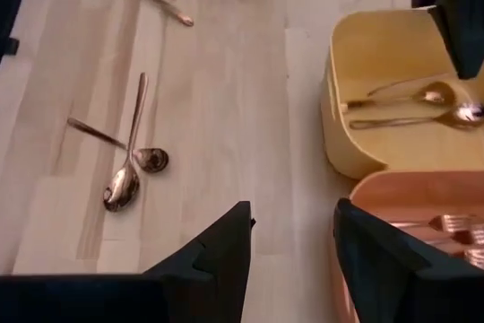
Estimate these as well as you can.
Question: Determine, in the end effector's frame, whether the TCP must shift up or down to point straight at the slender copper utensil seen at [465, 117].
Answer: Go down.

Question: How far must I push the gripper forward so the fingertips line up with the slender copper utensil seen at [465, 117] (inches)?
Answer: I'd say 12.6 in.

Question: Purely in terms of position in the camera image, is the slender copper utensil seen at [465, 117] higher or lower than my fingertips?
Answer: In the camera image, the slender copper utensil seen at [465, 117] appears higher than the fingertips.

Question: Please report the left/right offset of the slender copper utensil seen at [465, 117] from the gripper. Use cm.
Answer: Should be 28.4 cm right.

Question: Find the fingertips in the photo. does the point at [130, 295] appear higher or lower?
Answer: In the photo, the point at [130, 295] appears lower than the fingertips.

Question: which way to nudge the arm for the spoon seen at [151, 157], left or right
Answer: Left, that's it.

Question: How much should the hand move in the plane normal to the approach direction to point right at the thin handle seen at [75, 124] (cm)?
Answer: The gripper should go 26.9 cm left and 3.3 cm down.

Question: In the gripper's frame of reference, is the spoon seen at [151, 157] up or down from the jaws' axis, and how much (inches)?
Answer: The up/down move of the end effector in its own frame that lines it up with the spoon seen at [151, 157] is 2.8 in down.

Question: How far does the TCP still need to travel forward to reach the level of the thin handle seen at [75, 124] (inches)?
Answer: Estimated 11.5 in.

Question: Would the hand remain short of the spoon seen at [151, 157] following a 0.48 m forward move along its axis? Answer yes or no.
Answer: No

